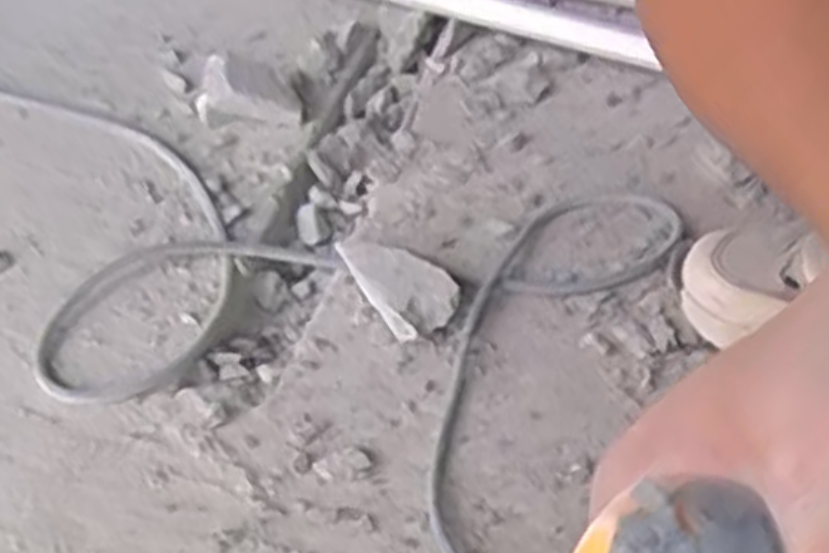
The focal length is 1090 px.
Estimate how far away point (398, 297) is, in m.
0.666
